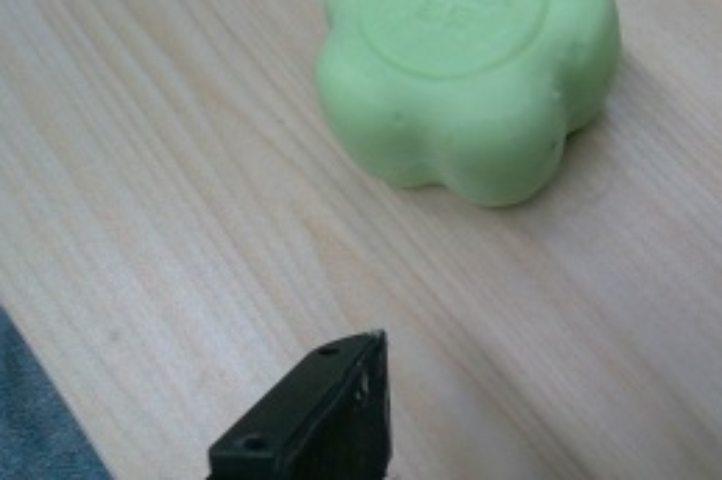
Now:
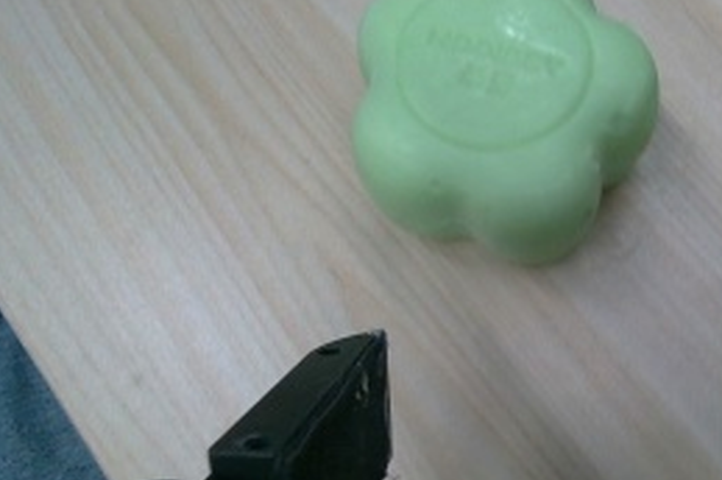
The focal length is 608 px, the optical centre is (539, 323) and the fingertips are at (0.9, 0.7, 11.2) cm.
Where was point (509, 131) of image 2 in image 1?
[467, 61]
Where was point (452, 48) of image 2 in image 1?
out of view
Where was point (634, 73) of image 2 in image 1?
[591, 2]
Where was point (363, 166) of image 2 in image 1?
[328, 106]
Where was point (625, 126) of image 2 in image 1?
[585, 56]
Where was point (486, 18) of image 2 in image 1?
out of view
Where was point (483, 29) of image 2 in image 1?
out of view
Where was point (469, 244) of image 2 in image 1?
[440, 190]
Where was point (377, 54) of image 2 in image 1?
out of view
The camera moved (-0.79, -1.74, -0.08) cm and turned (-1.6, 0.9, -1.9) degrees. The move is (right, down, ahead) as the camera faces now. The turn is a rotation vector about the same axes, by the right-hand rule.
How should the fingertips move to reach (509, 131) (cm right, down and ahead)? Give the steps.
Same point in image 1: (467, 61)
Lens distortion: small
Without the rotation = (467, 61) rotated by (1.6, -0.9, 1.9) degrees = (465, 38)
Shift in y = 38 − 131 = -93 px
Pixels from centre = 38 − 323 = -285 px
Depth = (focal length × move down − pixels from centre × move ahead) ÷ shift = (608 × (-1.74) − (-285) × (-0.08)) ÷ (-93) = (-1057.92 − 22.8) ÷ (-93) = -1080.72 ÷ (-93) = 11.6 cm
Right of the camera = (x − centre x) × depth ÷ focal length = (509 − 539) × 11.6 ÷ 608 = -0.6 cm
Down from the camera = (y − centre y) × depth ÷ focal length = (131 − 323) × 11.6 ÷ 608 = -3.7 cm
From the fingertips = (right, down, depth) − fingertips = (-0.6, -3.7, 11.6) − (0.9, 0.7, 11.2) = (-1.5, -4.4, 0.4) cm
Would closing now pinch that exact spot? no
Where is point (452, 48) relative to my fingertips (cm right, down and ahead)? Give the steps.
Same point in image 1: out of view, so can't triangulate
Depth ≈ 11.8 cm
Right of the camera = (x − centre x) × depth ÷ focal length = (452 − 539) × 11.8 ÷ 608 = -1.7 cm
Down from the camera = (y − centre y) × depth ÷ focal length = (48 − 323) × 11.8 ÷ 608 = -5.3 cm
From the fingertips = (right, down, depth) − fingertips = (-1.7, -5.3, 11.8) − (0.9, 0.7, 11.2) = (-2.6, -6.0, 0.6) cm
Would closing now pinch that exact spot? no
